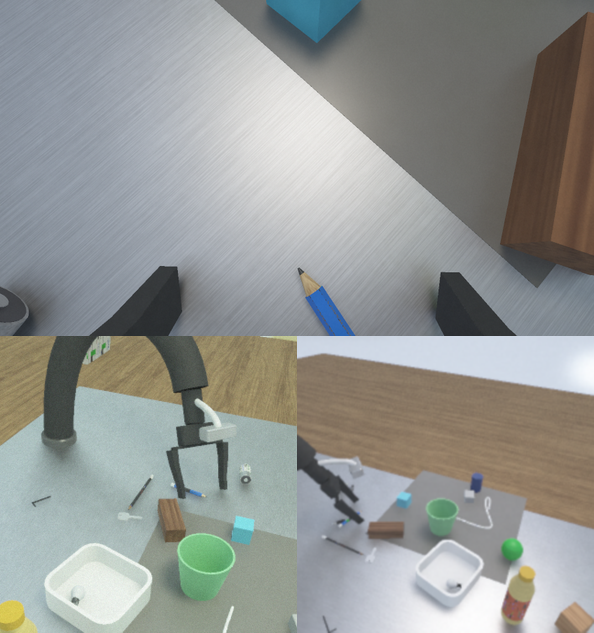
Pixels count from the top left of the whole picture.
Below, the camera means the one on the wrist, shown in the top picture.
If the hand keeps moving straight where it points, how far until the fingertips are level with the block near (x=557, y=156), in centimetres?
1.1 cm.
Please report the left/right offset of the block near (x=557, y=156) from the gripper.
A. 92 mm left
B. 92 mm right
B. 92 mm right
